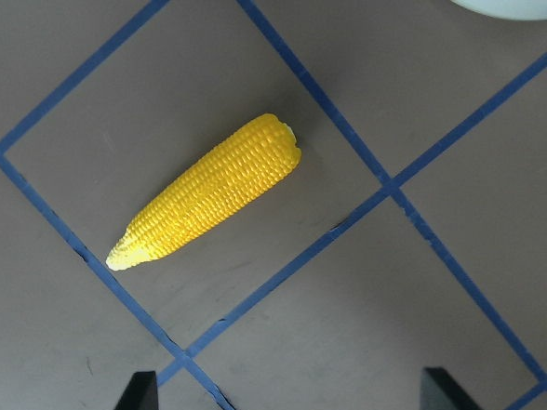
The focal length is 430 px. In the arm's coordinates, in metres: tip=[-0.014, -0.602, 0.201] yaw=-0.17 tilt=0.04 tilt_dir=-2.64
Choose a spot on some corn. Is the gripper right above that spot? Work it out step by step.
Corn: pixel (259, 155)
Going straight down, the gripper lands at: (274, 256)
Offset right in the picture ≈ -0.012 m
Offset up in the picture ≈ 0.087 m
Picture right, in the arm's axes = (cos(yaw), sin(yaw)) = (cos(-0.17), sin(-0.17)) = (0.986, -0.169)
Picture up, in the arm's axes = (-sin(yaw), cos(yaw)) = (0.169, 0.986)
Move = offset right * picture right + offset up * picture up = -0.012 * (0.986, -0.169) + 0.087 * (0.169, 0.986) = (0.003, 0.088) m
New position = tip + move = (-0.014, -0.602) + (0.003, 0.088) = (-0.011, -0.514) m
Length of the move = sqrt(0.003^2 + 0.088^2) = 0.088 m
Lined up (within 0.02 m)? 0.088 >= 0.02, so no
